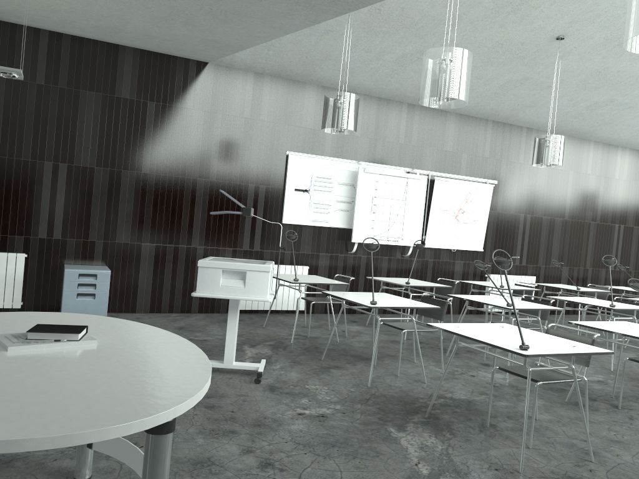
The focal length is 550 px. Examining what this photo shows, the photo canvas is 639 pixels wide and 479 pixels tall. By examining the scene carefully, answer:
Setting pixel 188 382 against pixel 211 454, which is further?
pixel 211 454

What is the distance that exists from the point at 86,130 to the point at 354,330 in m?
4.04

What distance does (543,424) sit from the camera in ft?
12.7

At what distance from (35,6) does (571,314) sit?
9.60 metres

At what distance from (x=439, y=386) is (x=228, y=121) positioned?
4786mm

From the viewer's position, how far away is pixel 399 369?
5.10 m

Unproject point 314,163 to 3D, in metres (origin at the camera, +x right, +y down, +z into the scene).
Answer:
(-0.07, -1.07, 7.79)

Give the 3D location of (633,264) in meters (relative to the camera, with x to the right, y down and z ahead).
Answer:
(6.18, 0.50, 10.90)

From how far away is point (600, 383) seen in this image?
517cm

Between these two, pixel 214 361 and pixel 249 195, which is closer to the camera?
pixel 214 361

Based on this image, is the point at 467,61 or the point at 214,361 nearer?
the point at 467,61

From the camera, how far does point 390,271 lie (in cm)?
847

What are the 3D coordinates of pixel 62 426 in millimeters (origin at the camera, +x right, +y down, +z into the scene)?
(-587, 428, 1262)

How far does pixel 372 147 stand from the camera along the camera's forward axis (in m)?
8.23

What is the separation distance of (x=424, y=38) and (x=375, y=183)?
6.83ft

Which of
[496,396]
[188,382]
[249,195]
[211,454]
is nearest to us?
[188,382]

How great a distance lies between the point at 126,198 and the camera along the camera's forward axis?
266 inches

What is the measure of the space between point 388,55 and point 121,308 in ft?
15.3

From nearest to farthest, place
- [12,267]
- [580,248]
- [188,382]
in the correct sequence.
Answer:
[188,382] < [12,267] < [580,248]

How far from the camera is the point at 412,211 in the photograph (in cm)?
830

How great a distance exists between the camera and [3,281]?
243 inches

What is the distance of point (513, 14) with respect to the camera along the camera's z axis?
6491 mm

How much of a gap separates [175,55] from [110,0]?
2.60 metres
